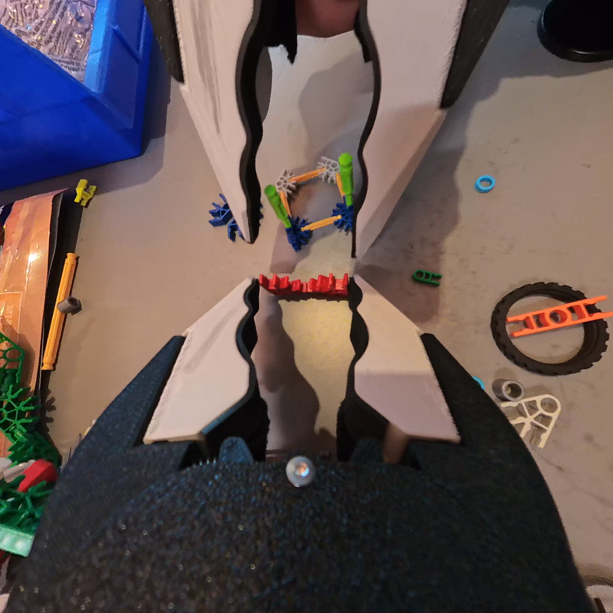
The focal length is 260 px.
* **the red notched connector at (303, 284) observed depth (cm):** 14.8
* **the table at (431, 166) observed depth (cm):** 15.9
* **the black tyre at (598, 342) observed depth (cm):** 11.6
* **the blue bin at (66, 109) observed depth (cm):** 16.4
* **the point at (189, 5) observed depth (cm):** 7.3
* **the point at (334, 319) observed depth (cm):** 15.0
